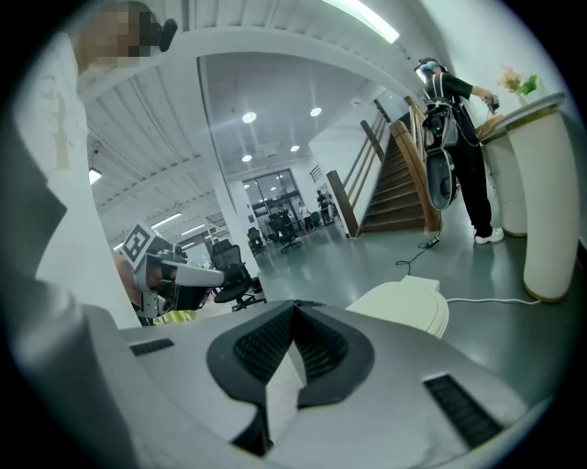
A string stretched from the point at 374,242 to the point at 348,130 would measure 2.92 m.
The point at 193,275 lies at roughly 0.17 m from the camera.
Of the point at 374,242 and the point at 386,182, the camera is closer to the point at 374,242.
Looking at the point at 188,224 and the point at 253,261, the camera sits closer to the point at 253,261.
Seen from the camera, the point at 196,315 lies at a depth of 2.24 m.
